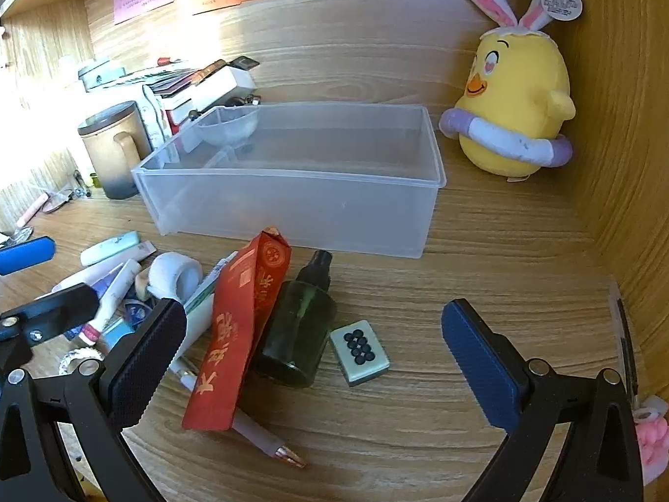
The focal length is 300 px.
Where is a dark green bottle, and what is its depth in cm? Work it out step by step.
Location: (301, 328)
Endpoints: (274, 307), (332, 328)
Span in pixels = √((332 − 274)² + (328 − 307)²) = 62 px
Real span ≈ 3.4 cm
Distance = focal length × real span ÷ span in pixels = 300 × 3.4 ÷ 62 = 16.5 cm
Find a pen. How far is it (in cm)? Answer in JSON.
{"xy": [265, 435], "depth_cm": 12.9}
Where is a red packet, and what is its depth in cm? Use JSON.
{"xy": [239, 333], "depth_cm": 15.0}
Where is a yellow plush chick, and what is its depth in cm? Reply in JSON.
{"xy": [515, 107], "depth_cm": 23.1}
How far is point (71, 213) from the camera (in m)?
0.35
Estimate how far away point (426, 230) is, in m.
0.21
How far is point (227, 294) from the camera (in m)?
0.18
